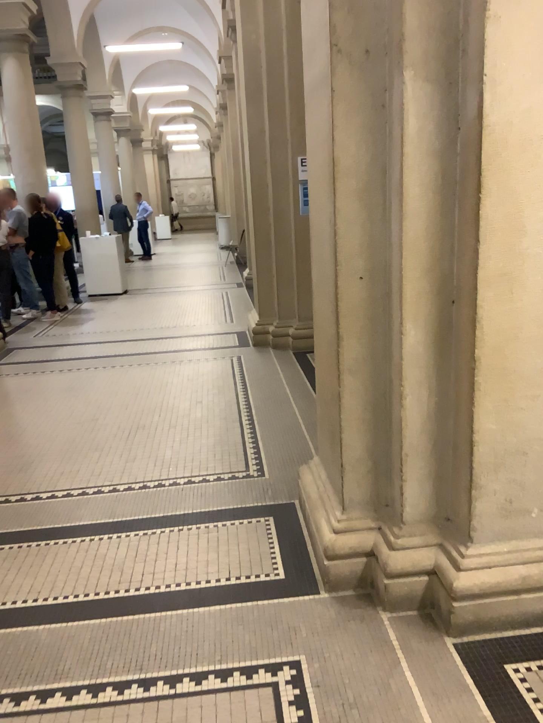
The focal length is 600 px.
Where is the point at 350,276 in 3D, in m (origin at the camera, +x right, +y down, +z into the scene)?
(0.27, -0.29, 2.10)

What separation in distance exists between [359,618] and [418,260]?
1.27m

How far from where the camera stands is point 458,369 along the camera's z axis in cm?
200

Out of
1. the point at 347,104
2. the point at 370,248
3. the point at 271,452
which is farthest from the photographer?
the point at 271,452

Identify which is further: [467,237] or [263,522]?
[263,522]

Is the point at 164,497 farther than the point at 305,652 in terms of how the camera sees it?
Yes

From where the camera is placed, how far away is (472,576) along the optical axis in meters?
2.04

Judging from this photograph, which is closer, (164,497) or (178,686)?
(178,686)

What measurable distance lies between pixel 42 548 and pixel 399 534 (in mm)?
1599

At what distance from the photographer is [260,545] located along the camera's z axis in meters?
2.63

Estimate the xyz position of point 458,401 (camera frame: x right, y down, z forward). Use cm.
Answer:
(62, 14, 203)

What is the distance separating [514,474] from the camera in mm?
2027

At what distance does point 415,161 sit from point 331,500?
1.34 metres

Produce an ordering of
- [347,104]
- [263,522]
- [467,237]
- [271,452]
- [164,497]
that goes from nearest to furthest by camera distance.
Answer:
1. [467,237]
2. [347,104]
3. [263,522]
4. [164,497]
5. [271,452]

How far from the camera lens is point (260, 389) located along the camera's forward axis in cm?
477

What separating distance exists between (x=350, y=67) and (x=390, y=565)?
170 cm

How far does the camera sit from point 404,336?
6.71 feet

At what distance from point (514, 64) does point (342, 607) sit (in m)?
1.86

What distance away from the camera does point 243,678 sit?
1914mm

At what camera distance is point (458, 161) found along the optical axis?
6.07ft

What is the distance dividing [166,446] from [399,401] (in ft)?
6.63

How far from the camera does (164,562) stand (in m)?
2.56

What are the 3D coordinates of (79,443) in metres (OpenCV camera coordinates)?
(-1.26, 0.55, 3.93)
